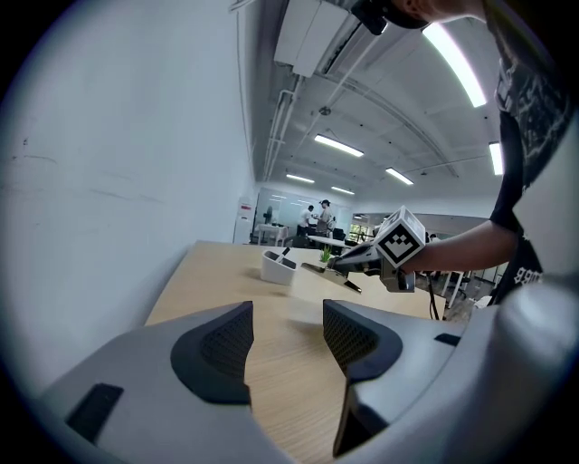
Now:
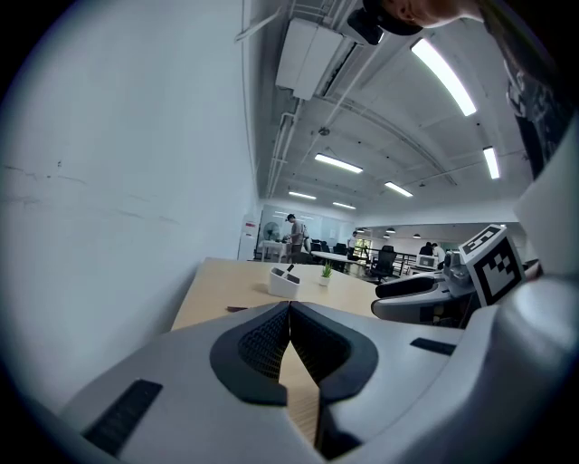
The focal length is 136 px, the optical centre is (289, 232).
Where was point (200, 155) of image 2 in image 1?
[188, 129]
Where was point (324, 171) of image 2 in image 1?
[323, 154]
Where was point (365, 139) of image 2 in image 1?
[368, 122]
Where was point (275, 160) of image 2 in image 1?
[272, 141]
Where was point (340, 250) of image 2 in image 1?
[337, 235]
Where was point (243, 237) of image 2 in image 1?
[239, 221]
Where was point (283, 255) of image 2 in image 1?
[280, 238]
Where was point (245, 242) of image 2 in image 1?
[241, 225]
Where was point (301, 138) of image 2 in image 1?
[300, 117]
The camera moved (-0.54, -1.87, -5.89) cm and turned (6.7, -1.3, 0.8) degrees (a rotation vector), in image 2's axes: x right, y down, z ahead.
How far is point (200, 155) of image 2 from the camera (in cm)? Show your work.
Match in image 1: (188, 129)
Lens distortion: too large to triangulate
Depth ≈ 60.1 cm
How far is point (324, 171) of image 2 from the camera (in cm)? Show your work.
Match in image 1: (323, 154)
Lens distortion: too large to triangulate
Depth ≈ 481.5 cm
